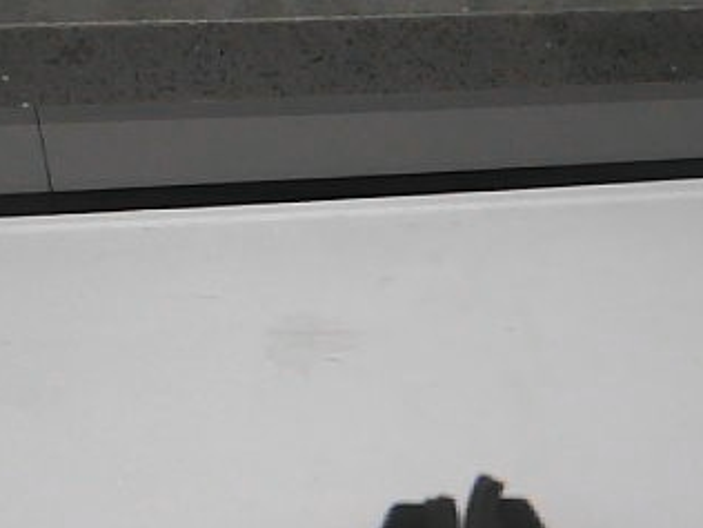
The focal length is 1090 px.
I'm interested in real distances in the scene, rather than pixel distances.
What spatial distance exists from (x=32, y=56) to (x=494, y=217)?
0.229 m

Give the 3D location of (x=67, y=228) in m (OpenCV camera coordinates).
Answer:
(-0.138, -0.017, 0.555)

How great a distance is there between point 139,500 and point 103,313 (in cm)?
12.5

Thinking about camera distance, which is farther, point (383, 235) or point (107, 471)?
point (383, 235)

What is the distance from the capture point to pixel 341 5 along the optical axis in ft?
1.758

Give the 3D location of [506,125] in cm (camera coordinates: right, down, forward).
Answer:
(8.1, -7.3, 57.3)

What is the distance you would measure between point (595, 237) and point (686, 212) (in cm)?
5.7

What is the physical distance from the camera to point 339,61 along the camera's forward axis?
1.744 ft

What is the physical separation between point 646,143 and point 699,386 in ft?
0.649

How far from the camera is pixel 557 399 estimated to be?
420 mm

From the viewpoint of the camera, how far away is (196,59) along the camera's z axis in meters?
0.526

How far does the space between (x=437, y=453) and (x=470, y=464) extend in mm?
14

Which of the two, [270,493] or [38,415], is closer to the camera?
[270,493]

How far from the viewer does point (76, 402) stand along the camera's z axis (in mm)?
430

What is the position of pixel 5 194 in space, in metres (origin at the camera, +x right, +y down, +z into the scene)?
(-0.172, -0.034, 0.573)

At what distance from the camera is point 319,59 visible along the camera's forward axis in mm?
530

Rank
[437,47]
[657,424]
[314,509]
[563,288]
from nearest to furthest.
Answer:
[314,509], [657,424], [563,288], [437,47]

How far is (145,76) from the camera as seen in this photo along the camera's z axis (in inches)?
20.85

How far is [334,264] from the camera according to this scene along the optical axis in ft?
1.697

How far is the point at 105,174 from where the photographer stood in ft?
1.871

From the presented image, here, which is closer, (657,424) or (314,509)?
(314,509)

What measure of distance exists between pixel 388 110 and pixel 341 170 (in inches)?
1.64

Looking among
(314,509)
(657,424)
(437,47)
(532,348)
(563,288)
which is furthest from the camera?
(437,47)
